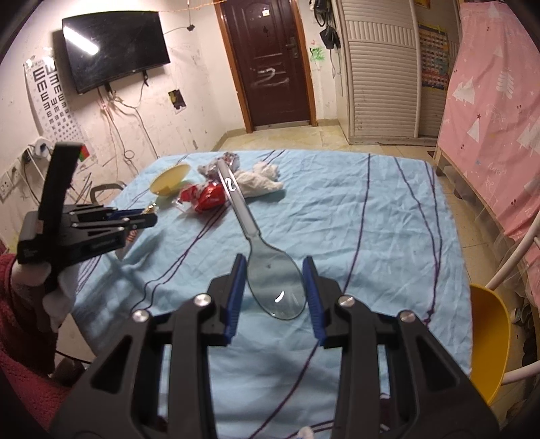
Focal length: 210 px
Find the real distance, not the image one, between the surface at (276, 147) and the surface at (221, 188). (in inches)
77 inches
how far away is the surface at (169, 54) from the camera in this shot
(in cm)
129 centimeters
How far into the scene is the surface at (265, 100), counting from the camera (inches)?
91 inches
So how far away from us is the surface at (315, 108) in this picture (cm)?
226 centimeters
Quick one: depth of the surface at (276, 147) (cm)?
210 centimeters
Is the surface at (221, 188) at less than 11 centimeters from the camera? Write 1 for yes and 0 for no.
0
